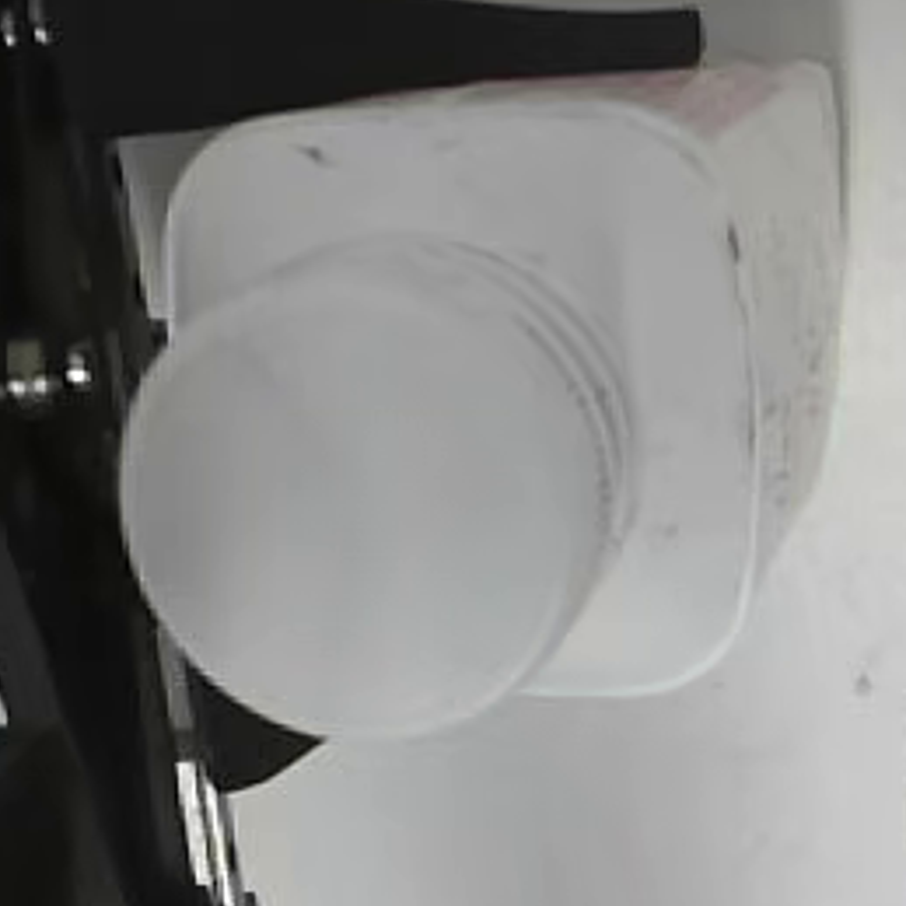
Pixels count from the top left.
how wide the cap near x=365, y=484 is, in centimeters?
4.4 cm.

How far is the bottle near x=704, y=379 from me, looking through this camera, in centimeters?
16.1 cm.

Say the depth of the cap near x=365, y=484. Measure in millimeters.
143 mm.

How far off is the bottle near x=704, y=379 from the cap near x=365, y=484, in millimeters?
37 mm.

